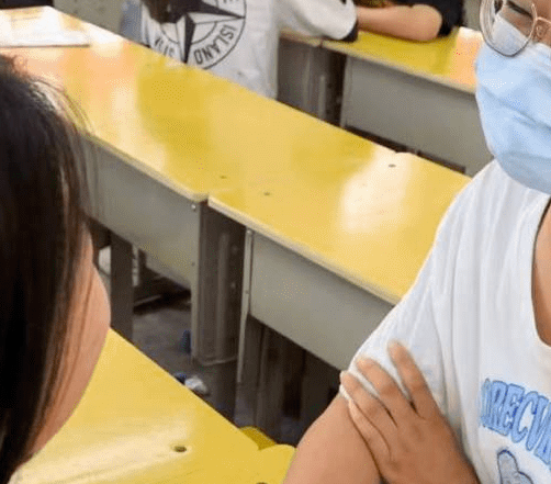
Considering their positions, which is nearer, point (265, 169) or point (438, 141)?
point (265, 169)

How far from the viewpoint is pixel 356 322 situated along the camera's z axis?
5.51 ft

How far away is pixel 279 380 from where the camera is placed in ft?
6.91

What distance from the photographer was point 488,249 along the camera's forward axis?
1.09 m

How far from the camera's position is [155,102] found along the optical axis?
237 centimetres

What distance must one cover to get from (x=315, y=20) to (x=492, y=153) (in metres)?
1.83

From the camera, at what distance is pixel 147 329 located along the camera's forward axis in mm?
2937

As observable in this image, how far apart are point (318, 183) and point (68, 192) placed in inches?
54.8

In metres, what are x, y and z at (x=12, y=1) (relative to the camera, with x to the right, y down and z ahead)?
(-0.99, -0.90, 4.13)

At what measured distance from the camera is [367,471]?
1.08 m

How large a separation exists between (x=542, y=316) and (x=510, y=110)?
0.20 meters

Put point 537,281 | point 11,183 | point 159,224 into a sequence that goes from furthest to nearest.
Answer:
point 159,224 > point 537,281 > point 11,183

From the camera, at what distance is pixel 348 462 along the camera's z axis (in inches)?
42.2

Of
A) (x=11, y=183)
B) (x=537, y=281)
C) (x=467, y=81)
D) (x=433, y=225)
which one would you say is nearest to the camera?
(x=11, y=183)

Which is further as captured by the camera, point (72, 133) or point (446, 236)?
point (446, 236)

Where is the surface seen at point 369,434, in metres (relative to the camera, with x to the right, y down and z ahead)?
(0.09, 0.19, 1.09)

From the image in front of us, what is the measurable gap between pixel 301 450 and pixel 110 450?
0.66 feet

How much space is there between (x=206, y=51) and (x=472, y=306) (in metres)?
1.87

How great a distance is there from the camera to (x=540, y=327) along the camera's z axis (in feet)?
3.29

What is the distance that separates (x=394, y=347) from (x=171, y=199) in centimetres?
99

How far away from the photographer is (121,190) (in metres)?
2.21

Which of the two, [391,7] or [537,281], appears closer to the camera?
[537,281]

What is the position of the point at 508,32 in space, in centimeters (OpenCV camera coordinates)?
(21, -19, 101)
